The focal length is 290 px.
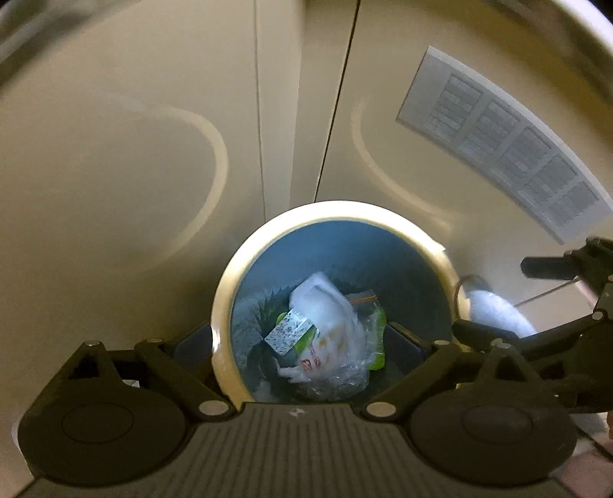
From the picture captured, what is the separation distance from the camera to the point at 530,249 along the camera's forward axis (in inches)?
9.93

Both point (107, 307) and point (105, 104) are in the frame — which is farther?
point (107, 307)

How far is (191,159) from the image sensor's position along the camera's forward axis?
0.191 meters

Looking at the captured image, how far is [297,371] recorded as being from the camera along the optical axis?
17.76 inches

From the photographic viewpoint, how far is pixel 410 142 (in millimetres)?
251

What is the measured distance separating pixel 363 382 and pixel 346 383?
0.095 feet

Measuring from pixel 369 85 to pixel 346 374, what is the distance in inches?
16.60

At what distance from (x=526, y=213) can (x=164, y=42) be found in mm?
331

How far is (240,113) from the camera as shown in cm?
21.3

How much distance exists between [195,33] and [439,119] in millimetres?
204

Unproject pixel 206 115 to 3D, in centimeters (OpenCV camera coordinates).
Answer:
(-6.6, -10.0, 17.7)

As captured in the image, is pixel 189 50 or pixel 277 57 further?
pixel 277 57

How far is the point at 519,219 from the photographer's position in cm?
23.4

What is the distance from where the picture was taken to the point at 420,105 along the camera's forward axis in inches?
8.20

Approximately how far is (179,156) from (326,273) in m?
0.333

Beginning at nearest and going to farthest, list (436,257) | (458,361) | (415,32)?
(458,361)
(415,32)
(436,257)

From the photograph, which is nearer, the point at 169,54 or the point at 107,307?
the point at 169,54

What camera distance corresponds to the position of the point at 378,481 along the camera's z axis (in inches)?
1.50

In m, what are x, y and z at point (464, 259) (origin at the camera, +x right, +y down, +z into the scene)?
(0.223, 0.005, 0.343)

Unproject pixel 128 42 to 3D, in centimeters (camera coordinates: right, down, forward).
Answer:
(-8.1, -10.0, 8.6)

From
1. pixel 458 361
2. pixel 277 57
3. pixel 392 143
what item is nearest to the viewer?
pixel 458 361

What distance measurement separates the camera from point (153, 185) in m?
0.167

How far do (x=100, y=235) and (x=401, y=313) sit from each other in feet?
1.370
